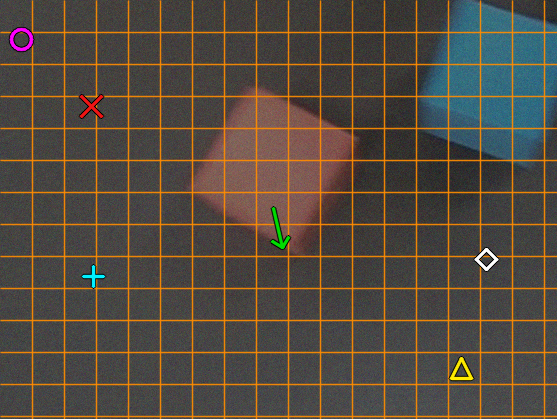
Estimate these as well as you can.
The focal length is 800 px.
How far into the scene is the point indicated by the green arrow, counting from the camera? It's roughly 17.7 inches from the lens.
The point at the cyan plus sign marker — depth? 18.3 inches or so.
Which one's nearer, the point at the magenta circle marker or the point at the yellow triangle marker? The point at the yellow triangle marker is in front.
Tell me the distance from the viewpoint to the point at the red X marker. It's about 19.1 inches away.
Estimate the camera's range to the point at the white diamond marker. The depth is 16.9 inches.
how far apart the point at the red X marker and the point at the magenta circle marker Around 2.7 inches, point to point.
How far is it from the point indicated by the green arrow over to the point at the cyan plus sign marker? 4.4 inches
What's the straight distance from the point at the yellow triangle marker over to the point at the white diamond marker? Roughly 2.3 inches.
